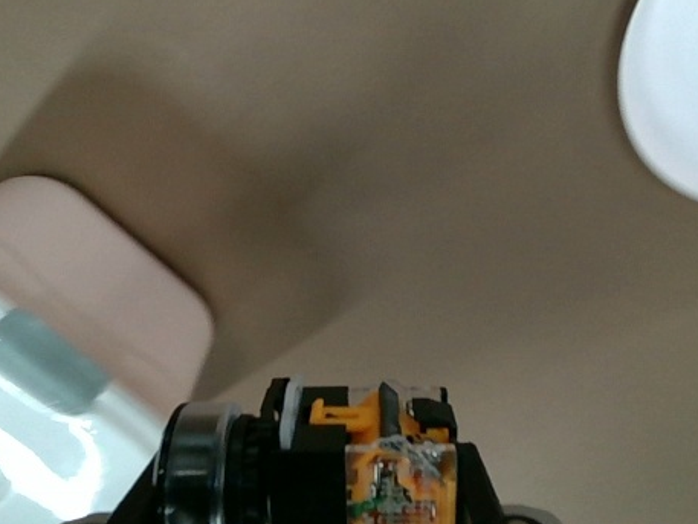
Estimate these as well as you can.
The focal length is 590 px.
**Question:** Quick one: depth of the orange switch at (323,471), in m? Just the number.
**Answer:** 0.126

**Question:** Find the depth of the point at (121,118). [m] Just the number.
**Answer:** 0.397

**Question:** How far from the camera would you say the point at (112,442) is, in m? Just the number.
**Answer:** 0.339

